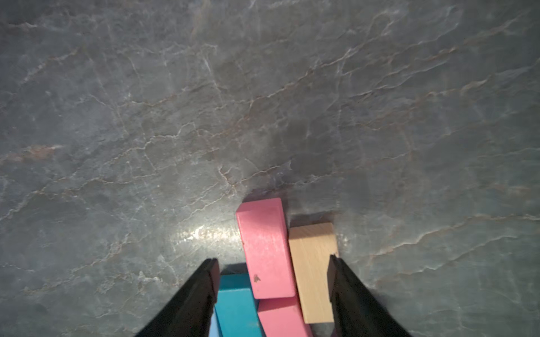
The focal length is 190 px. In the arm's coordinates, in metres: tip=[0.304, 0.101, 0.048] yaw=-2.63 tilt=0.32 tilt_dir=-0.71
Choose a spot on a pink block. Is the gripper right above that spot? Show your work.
Pink block: at (264, 247)
Spot straight below the gripper: (276, 242)
Offset right in the picture ≈ -0.008 m
Offset up in the picture ≈ -0.005 m
Picture right, in the arm's axes = (cos(yaw), sin(yaw)) = (cos(-2.63), sin(-2.63)) = (-0.872, -0.490)
Picture up, in the arm's axes = (-sin(yaw), cos(yaw)) = (0.490, -0.872)
Move = offset right · picture right + offset up · picture up = -0.008 · (-0.872, -0.490) + (-0.005) · (0.490, -0.872) = (0.005, 0.008) m
Goal = tip + move = (0.304, 0.101) + (0.005, 0.008) = (0.309, 0.109) m
Length of the move = √(0.005² + 0.008²) = 0.009 m
Lined up (within 0.02 m)? 0.009 < 0.02, so yes
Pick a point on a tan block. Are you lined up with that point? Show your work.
Tan block: at (314, 268)
Spot straight below the gripper: (276, 242)
Offset right in the picture ≈ 0.024 m
Offset up in the picture ≈ -0.016 m
Picture right, in the arm's axes = (cos(yaw), sin(yaw)) = (cos(-2.63), sin(-2.63)) = (-0.872, -0.490)
Picture up, in the arm's axes = (-sin(yaw), cos(yaw)) = (0.490, -0.872)
Move = offset right · picture right + offset up · picture up = 0.024 · (-0.872, -0.490) + (-0.016) · (0.490, -0.872) = (-0.029, 0.002) m
Goal = tip + move = (0.304, 0.101) + (-0.029, 0.002) = (0.275, 0.103) m
Length of the move = √((-0.029)² + 0.002²) = 0.029 m
Lined up (within 0.02 m)? 0.029 ≥ 0.02, so no
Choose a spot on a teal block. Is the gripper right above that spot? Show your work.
Teal block: at (236, 303)
Spot straight below the gripper: (276, 242)
Offset right in the picture ≈ -0.029 m
Offset up in the picture ≈ -0.048 m
Picture right, in the arm's axes = (cos(yaw), sin(yaw)) = (cos(-2.63), sin(-2.63)) = (-0.872, -0.490)
Picture up, in the arm's axes = (-sin(yaw), cos(yaw)) = (0.490, -0.872)
Move = offset right · picture right + offset up · picture up = -0.029 · (-0.872, -0.490) + (-0.048) · (0.490, -0.872) = (0.002, 0.056) m
Goal = tip + move = (0.304, 0.101) + (0.002, 0.056) = (0.306, 0.157) m
Length of the move = √(0.002² + 0.056²) = 0.056 m
Lined up (within 0.02 m)? 0.056 ≥ 0.02, so no
